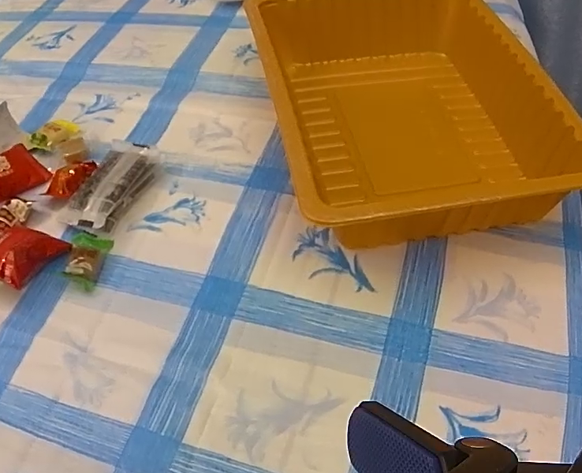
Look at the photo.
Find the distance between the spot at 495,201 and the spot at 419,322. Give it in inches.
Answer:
approx. 3.4 inches
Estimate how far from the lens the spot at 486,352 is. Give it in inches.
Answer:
approx. 13.4 inches
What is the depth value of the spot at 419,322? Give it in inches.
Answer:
approx. 14.0 inches
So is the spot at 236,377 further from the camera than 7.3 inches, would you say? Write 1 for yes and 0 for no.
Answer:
1
